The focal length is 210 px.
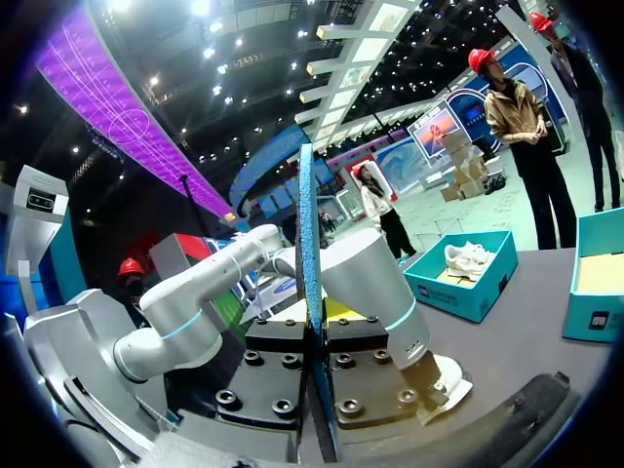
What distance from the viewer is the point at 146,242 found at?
488.1 centimetres

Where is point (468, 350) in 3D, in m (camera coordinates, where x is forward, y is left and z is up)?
(0.358, -0.404, -0.337)

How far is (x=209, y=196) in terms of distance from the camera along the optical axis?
7.20 metres

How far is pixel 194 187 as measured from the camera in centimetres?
704.8

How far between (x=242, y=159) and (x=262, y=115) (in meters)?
2.08

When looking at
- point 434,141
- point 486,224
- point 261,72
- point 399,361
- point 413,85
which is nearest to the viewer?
point 399,361

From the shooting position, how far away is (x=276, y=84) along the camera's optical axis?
5525mm

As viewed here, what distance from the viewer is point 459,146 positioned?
10.841 ft

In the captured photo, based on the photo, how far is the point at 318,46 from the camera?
182.66 inches

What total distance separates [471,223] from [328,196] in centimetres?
600.1

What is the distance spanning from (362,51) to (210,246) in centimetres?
846.5

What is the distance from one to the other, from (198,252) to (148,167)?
3624mm

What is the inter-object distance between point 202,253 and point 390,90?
9798 millimetres

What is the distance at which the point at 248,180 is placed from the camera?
295.55 inches

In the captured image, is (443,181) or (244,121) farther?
(244,121)

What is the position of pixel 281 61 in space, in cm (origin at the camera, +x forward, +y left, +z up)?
(474.6, 105.7, 487.4)

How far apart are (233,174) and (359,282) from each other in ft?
28.69

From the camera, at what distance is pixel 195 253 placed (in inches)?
201.69

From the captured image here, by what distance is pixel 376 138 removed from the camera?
792.6 centimetres

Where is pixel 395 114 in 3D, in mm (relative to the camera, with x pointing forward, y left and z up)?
(7558, -3399, 4720)

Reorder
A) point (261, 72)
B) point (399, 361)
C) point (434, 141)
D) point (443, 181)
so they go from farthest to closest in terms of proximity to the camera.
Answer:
point (434, 141) > point (443, 181) > point (261, 72) > point (399, 361)

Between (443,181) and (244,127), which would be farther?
(244,127)

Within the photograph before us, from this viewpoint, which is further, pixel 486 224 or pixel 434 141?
pixel 434 141
